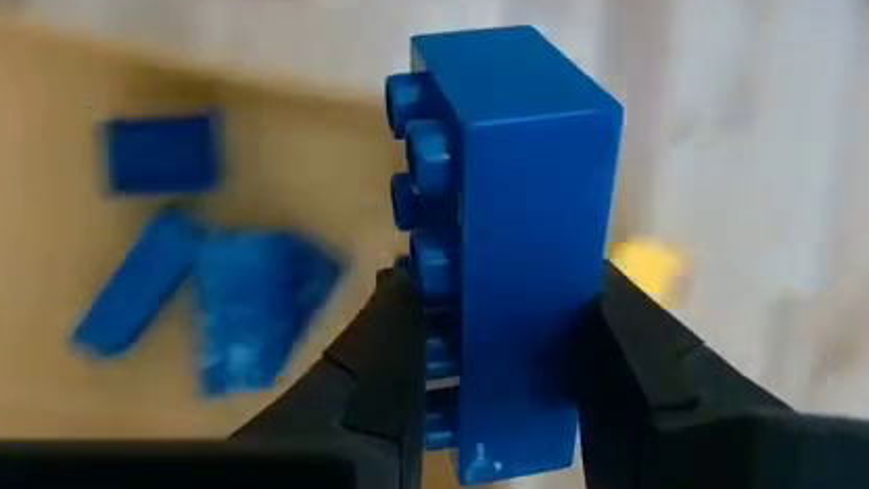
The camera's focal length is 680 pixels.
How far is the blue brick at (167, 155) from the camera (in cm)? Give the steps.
True span: about 4.3 cm
Edge pixels: (106, 159), (215, 152)
Span in the image = sqrt((215 - 106)^2 + (159 - 152)^2) = 109 px
Depth = focal length * true span / span in the image = 680 * 4.3 / 109 = 26.8 cm
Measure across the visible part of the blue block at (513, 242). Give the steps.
True span: about 6.1 cm
Edge pixels: (498, 30), (531, 472)
Span in the image = sqrt((531 - 498)^2 + (472 - 30)^2) = 443 px
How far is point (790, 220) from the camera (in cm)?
33.5
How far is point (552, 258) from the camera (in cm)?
8.1
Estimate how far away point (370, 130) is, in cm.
30.4
